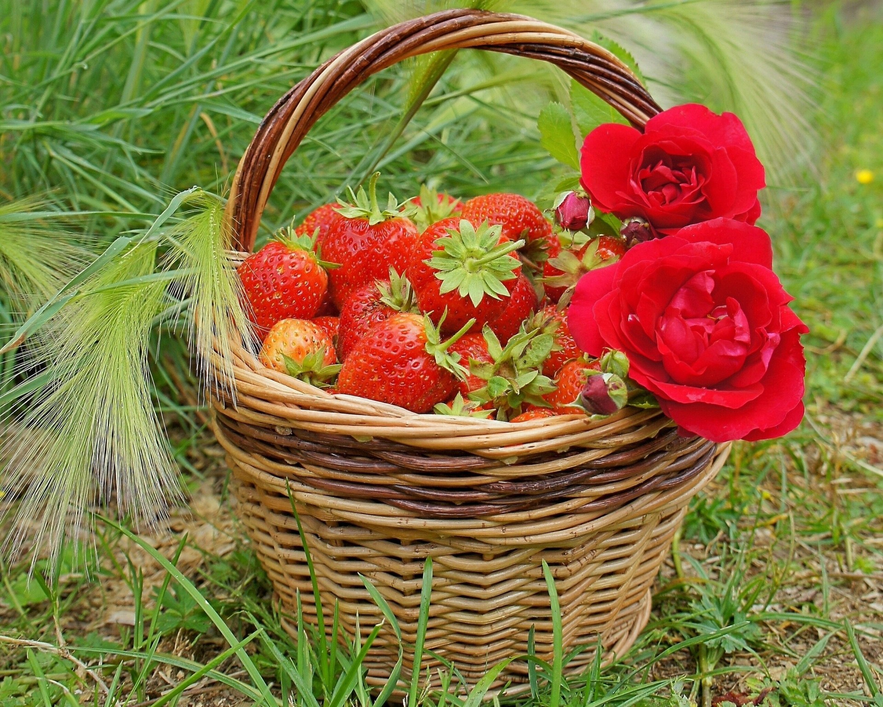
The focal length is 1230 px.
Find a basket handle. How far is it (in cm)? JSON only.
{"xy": [413, 45], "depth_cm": 42.0}
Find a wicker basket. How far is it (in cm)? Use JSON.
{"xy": [452, 460], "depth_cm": 38.5}
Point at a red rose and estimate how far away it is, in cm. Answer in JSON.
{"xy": [702, 328], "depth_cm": 38.9}
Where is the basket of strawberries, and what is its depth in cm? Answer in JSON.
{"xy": [500, 364], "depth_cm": 42.3}
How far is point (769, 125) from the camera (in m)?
0.559
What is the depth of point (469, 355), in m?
0.429
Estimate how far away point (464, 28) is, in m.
0.423
